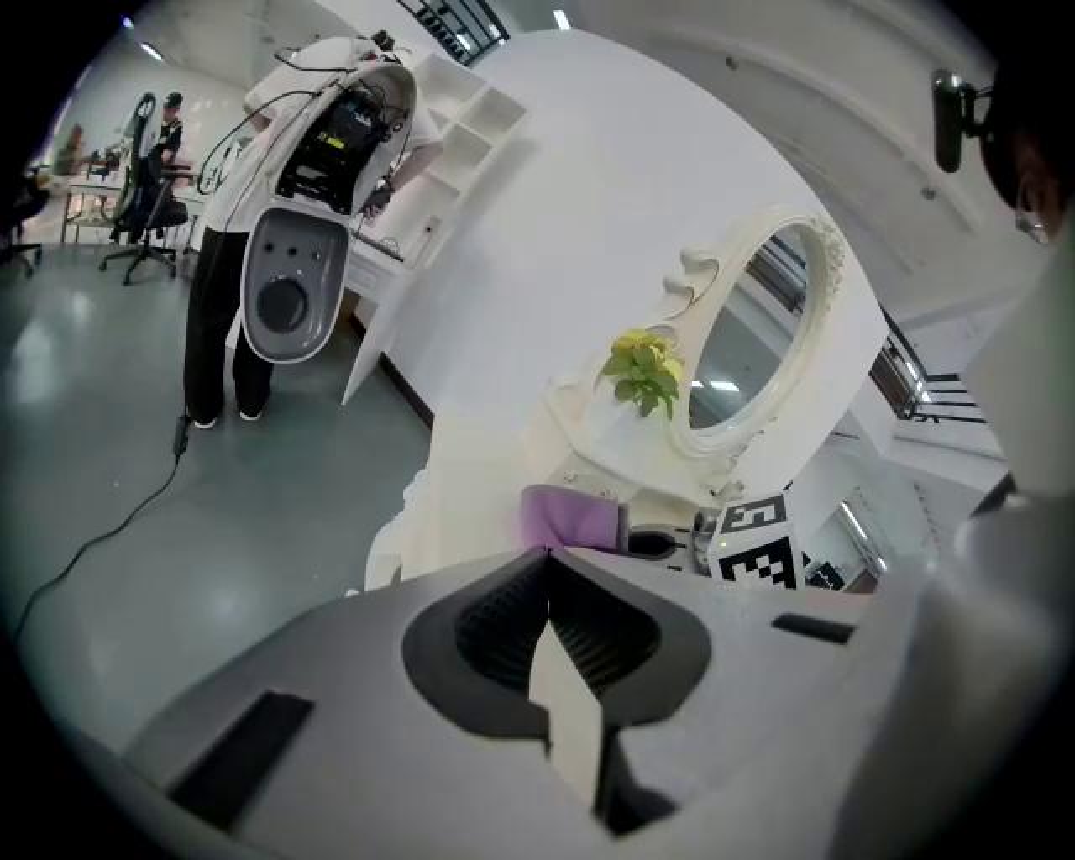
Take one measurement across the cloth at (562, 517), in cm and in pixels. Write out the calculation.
Actual size ≈ 11.2 cm
Edge pixels: (519, 514), (628, 522)
Apparent size = √((628 - 519)² + (522 - 514)²) = 109 px
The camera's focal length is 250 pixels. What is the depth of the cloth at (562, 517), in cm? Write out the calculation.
Depth = focal length · actual size / apparent size = 250 · 11.2 / 109 = 25.7 cm
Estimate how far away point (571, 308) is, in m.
1.198
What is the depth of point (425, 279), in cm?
142.9
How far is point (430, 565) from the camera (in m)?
0.161
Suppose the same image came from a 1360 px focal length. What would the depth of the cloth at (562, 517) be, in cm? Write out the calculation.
Depth = focal length · actual size / apparent size = 1360 · 11.2 / 109 = 139.7 cm
